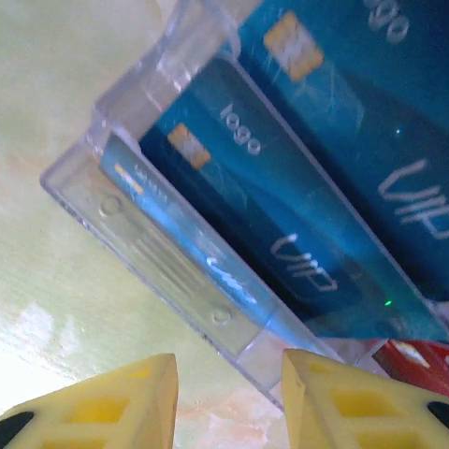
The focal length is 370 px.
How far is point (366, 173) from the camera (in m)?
0.082
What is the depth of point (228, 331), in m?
0.151
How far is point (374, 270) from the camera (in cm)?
8.6
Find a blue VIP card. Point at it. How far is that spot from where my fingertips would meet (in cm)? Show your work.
Where the fingertips would meet: at (229, 367), depth ~ 9.3 cm
Blue VIP card: at (223, 147), depth ~ 8.5 cm
Ahead = object depth - fingertip depth = 8.5 - 9.3 = -0.8 cm
Right of the fingertips ~ -0.2 cm
Down from the fingertips ~ -5.5 cm
Straight-line distance = sqrt(ahead**2 + right**2 + down**2) = sqrt((-0.8)**2 + (-0.2)**2 + (-5.5)**2) = 5.6 cm
